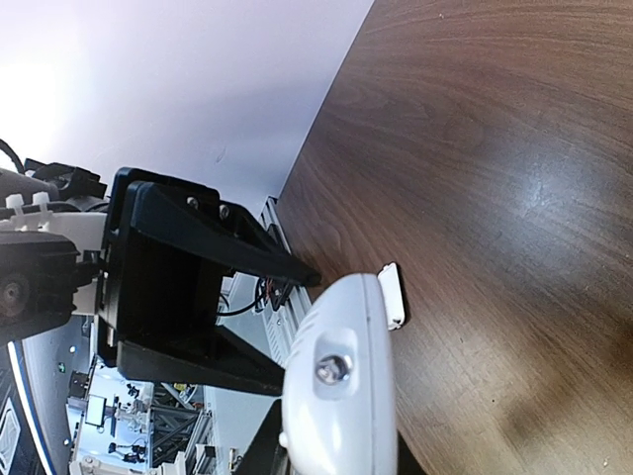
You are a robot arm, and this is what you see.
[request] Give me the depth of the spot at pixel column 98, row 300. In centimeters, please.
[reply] 13.3 cm
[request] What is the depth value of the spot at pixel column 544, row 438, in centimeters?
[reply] 13.8 cm
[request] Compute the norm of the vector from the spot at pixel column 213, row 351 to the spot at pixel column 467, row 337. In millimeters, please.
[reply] 169 mm
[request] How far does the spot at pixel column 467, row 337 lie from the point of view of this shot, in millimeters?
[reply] 215 mm
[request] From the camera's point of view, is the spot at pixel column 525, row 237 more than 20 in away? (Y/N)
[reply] N
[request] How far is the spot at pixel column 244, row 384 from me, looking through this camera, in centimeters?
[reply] 11.9 cm
